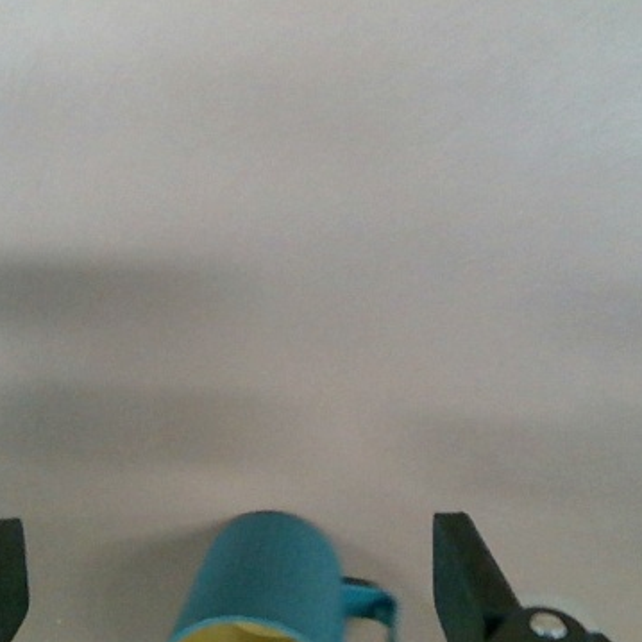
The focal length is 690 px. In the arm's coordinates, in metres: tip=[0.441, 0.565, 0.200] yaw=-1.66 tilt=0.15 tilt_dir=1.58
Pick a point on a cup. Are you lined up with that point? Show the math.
Cup: at (261, 608)
Spot straight below the gripper: (309, 341)
Offset right in the picture: about -0.011 m
Offset up in the picture: about -0.090 m
Picture right, in the arm's axes = (cos(yaw), sin(yaw)) = (cos(-1.66), sin(-1.66)) = (-0.089, -0.996)
Picture up, in the arm's axes = (-sin(yaw), cos(yaw)) = (0.996, -0.089)
Move = offset right * picture right + offset up * picture up = -0.011 * (-0.089, -0.996) + (-0.090) * (0.996, -0.089) = (-0.089, 0.019) m
New position = tip + move = (0.441, 0.565) + (-0.089, 0.019) = (0.352, 0.584) m
Distance to move = sqrt((-0.089)^2 + 0.019^2) = 0.091 m
Lined up (within 0.02 m)? 0.091 >= 0.02, so no
